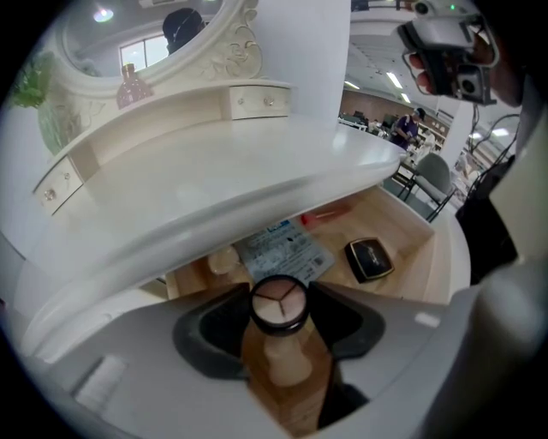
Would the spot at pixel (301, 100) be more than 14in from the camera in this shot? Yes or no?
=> yes
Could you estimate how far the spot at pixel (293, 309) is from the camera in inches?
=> 3.1in
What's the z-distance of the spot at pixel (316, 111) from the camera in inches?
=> 20.8in
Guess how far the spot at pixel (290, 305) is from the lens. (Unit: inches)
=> 3.1in
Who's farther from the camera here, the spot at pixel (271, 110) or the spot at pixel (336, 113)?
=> the spot at pixel (336, 113)
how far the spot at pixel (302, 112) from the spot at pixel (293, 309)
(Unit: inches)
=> 28.0in
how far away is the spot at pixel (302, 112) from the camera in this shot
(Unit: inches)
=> 19.5in
